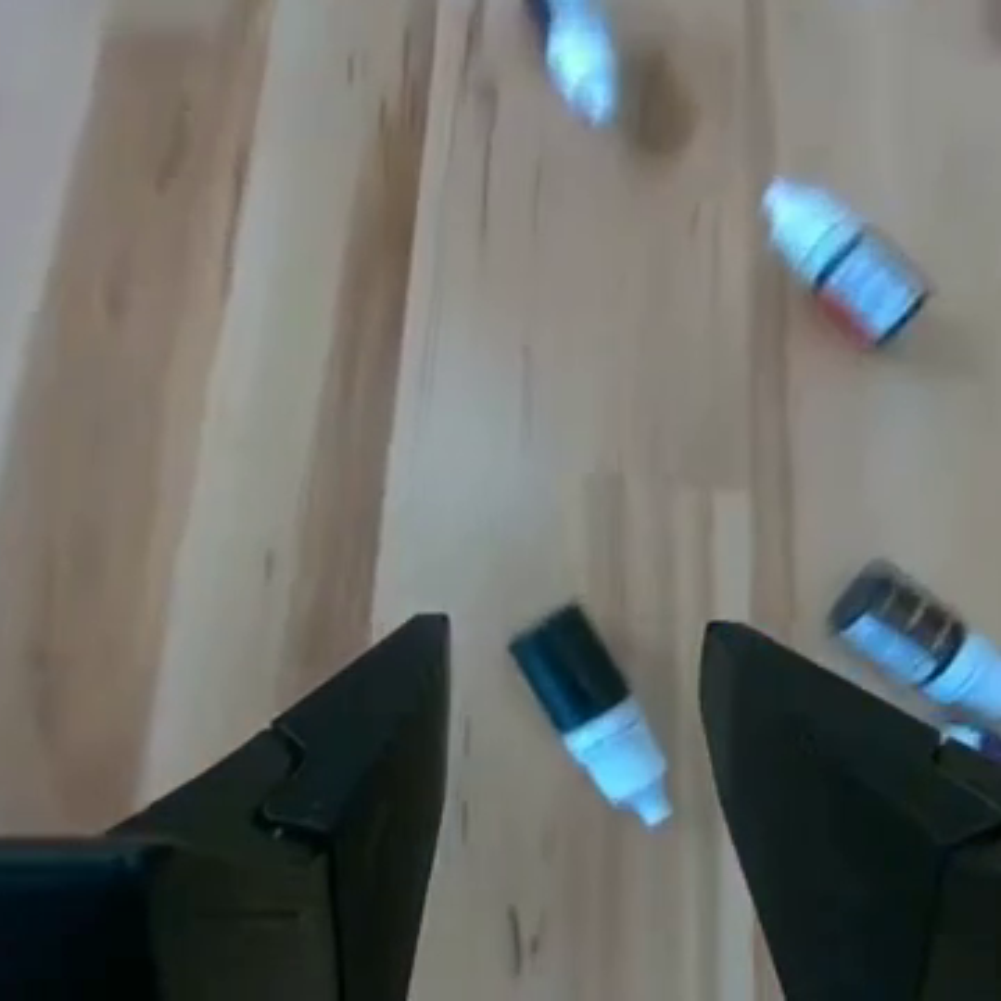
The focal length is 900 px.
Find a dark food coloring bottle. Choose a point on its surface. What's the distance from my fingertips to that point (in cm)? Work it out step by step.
Where the fingertips would meet: at (595, 665), depth ≈ 11.0 cm
Dark food coloring bottle: at (891, 621), depth ≈ 19.9 cm
Ahead = object depth - fingertip depth = 19.9 - 11.0 = 8.9 cm
Right of the fingertips ≈ 7.4 cm
Down from the fingertips ≈ 0.6 cm
Straight-line distance = √(ahead² + right² + down²) = √(8.9² + 7.4² + 0.6²) = 11.6 cm
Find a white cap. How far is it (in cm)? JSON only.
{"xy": [652, 804], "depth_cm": 19.5}
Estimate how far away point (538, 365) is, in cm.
22.7
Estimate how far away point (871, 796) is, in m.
0.066
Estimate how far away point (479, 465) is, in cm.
21.8
